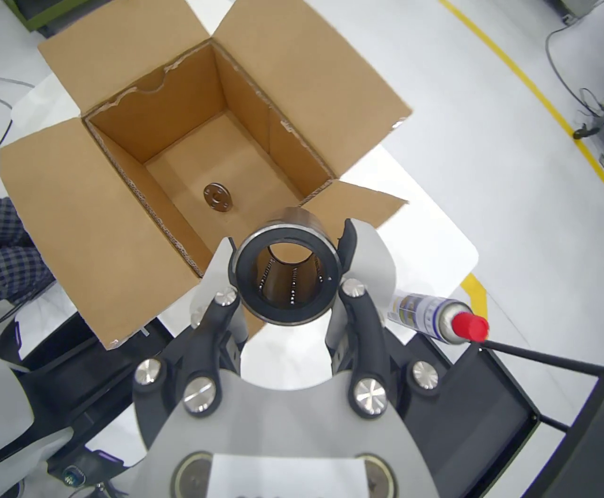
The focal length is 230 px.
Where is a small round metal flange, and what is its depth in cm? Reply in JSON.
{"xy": [218, 197], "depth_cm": 43.6}
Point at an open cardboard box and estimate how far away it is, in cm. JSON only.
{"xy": [53, 190], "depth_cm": 26.5}
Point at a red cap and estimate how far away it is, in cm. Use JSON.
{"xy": [471, 327], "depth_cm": 27.1}
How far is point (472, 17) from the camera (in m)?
1.471
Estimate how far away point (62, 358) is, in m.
0.590
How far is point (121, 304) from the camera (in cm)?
25.2
